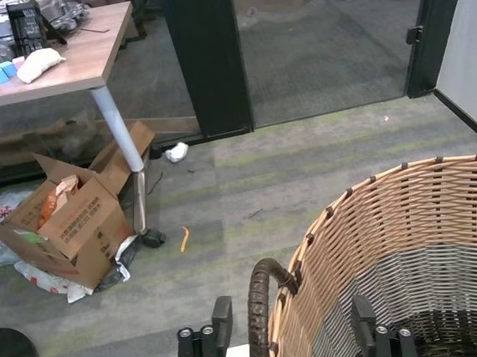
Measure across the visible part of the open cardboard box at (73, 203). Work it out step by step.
Physical size ≈ 38.0 cm
Opposite edges: (39, 187), (130, 232)
Size in pixels = √((130 - 39)² + (232 - 187)²) = 102 px
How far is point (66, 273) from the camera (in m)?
1.221
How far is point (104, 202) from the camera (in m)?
1.223
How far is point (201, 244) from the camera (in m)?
1.374
